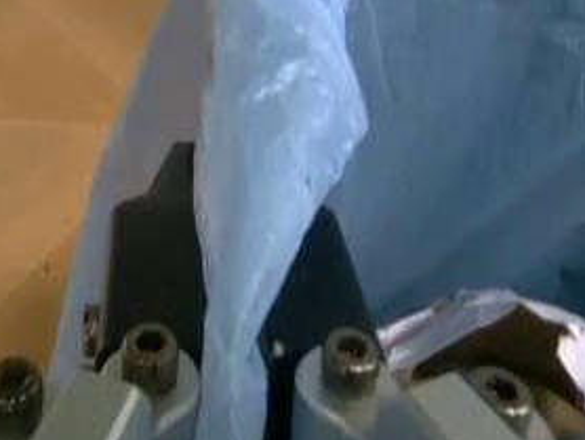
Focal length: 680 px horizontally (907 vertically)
Work out how far point (x=390, y=186) is from point (x=297, y=131). I need it in centimetres. Leave out the unit. 13.2
Which is farther away in this picture, point (x=297, y=131) or point (x=571, y=333)? point (x=571, y=333)
how far between point (x=546, y=380) and point (x=571, y=333)
I need it in centimetres. Leave out the unit. 1.3
Could you check which is nearer to the camera, point (x=390, y=186) or point (x=291, y=133)? point (x=291, y=133)
Report the point-to-point distance between point (x=527, y=333) and point (x=291, y=133). I need it in centimetres. Leave out the unit. 14.2
Point (x=421, y=76) — depth (centimetres)? Leave out the unit. 20.0
Work out how far point (x=546, y=380) is from the camera's viewpoint. I need it in centimetres. Leave out the unit. 20.9
